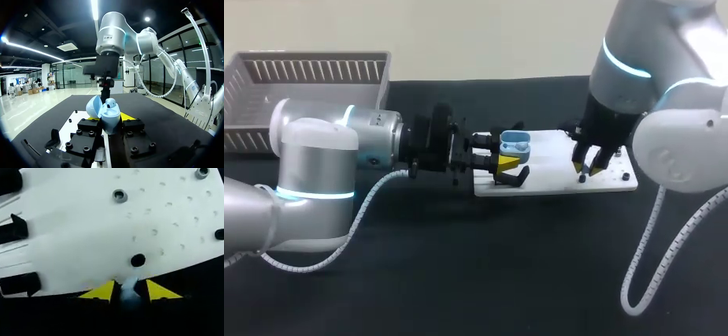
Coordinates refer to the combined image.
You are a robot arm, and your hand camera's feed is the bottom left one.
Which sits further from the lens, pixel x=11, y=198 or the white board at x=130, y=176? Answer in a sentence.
Looking at the white board at x=130, y=176 and pixel x=11, y=198, the one further back is pixel x=11, y=198.

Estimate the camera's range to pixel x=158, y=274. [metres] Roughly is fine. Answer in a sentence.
Looking through the camera, pixel x=158, y=274 is about 0.16 metres away.

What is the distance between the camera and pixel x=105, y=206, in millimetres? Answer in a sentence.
Pixel x=105, y=206 appears at a camera distance of 162 millimetres.

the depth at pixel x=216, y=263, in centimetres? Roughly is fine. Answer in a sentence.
The z-distance from the camera to pixel x=216, y=263 is 15 centimetres.

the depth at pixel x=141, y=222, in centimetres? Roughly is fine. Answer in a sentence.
The distance from the camera to pixel x=141, y=222 is 16 centimetres.

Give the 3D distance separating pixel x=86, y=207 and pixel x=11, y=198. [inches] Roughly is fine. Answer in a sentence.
The direct distance between pixel x=86, y=207 and pixel x=11, y=198 works out to 4 inches.

